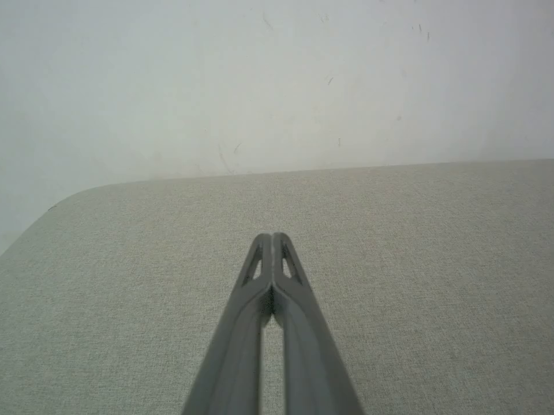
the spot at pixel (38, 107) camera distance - 54.3 cm
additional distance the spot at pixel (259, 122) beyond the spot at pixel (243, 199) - 17.5 cm
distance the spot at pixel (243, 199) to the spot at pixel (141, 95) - 32.5 cm
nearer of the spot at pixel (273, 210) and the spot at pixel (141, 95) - the spot at pixel (273, 210)
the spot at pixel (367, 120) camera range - 58.8 cm
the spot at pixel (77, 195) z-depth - 49.9 cm
